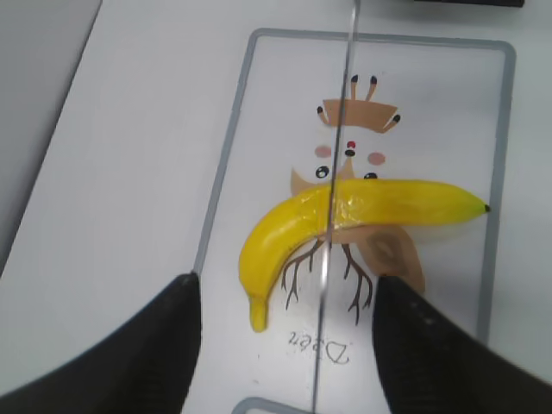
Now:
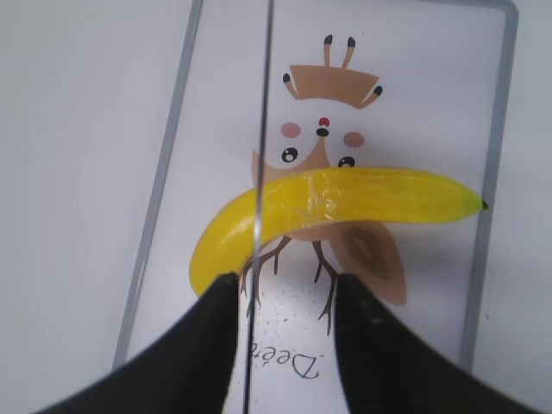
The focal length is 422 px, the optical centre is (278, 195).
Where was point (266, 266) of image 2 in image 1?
[303, 265]
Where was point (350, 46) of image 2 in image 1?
[373, 83]
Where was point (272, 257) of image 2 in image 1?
[308, 257]
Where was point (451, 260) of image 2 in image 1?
[463, 261]
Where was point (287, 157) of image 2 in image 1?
[320, 174]
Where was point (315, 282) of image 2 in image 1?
[344, 278]
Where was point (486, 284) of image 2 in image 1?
[496, 282]
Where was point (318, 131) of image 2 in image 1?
[346, 152]
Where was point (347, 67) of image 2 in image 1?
[370, 100]
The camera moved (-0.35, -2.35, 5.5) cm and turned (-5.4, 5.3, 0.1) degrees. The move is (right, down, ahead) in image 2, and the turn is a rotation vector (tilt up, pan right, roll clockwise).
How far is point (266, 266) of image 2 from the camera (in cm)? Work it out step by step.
Same point in image 1: (303, 265)
Lens distortion: small
With the camera's turn undone = (303, 265) rotated by (5.4, -5.3, -0.1) degrees = (264, 225)
Shift in y = 225 - 266 = -41 px
Pixels from centre = 225 - 195 = 30 px
Depth = (focal length · move down - pixels from centre · move ahead) / shift = (422 · (-2.35) - 30 · 5.5) / (-41) = (-991.7 - 165) / (-41) = -1156.7 / (-41) = 28.2 cm
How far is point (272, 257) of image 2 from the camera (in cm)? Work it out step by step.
Same point in image 1: (308, 257)
Lens distortion: small
With the camera's turn undone = (308, 257) rotated by (5.4, -5.3, -0.1) degrees = (269, 217)
Shift in y = 217 - 257 = -40 px
Pixels from centre = 217 - 195 = 22 px
Depth = (focal length · move down - pixels from centre · move ahead) / shift = (422 · (-2.35) - 22 · 5.5) / (-40) = (-991.7 - 121) / (-40) = -1112.7 / (-40) = 27.8 cm
